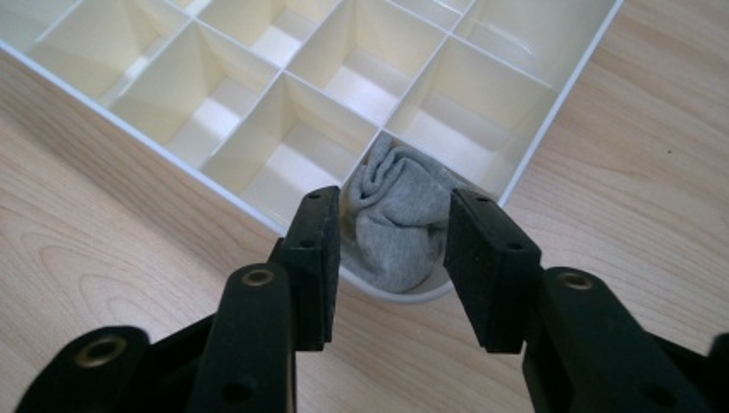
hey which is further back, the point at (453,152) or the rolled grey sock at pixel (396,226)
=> Looks like the point at (453,152).
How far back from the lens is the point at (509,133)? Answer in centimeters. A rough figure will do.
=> Depth: 22 centimeters.
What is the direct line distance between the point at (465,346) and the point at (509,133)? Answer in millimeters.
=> About 124 millimeters, straight-line.
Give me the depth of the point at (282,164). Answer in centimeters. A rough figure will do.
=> Roughly 22 centimeters.
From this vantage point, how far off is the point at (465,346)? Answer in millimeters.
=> Maybe 194 millimeters.
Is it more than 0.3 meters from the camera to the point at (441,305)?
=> no
